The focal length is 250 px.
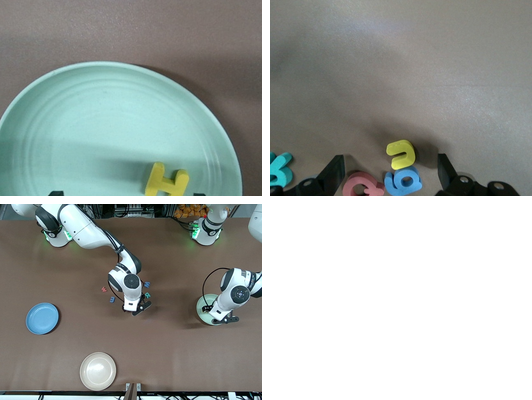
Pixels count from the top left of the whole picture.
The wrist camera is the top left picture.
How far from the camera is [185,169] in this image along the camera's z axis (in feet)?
0.647

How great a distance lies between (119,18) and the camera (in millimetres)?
191

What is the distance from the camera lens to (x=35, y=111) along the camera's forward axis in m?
0.205

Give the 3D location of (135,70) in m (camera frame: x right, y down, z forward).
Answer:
(0.003, -0.018, 0.168)

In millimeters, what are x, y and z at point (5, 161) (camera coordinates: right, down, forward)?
(-105, 53, 211)

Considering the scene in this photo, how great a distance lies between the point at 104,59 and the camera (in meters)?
0.199

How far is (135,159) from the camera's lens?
0.205m

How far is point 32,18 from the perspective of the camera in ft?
0.668

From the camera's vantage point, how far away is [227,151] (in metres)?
0.167

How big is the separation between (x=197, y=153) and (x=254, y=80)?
7.0cm

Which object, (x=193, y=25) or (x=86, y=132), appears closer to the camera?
(x=193, y=25)

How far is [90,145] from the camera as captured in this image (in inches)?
8.29

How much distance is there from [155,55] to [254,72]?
0.074m

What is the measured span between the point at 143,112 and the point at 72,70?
62 millimetres

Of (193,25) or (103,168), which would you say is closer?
(193,25)

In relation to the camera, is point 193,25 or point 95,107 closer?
point 193,25

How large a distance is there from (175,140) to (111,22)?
10.4 centimetres

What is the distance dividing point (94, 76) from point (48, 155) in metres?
0.087

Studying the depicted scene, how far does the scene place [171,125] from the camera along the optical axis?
192 mm

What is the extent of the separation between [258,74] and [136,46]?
93mm

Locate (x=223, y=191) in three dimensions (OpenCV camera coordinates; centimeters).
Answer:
(7.1, 7.1, 18.2)
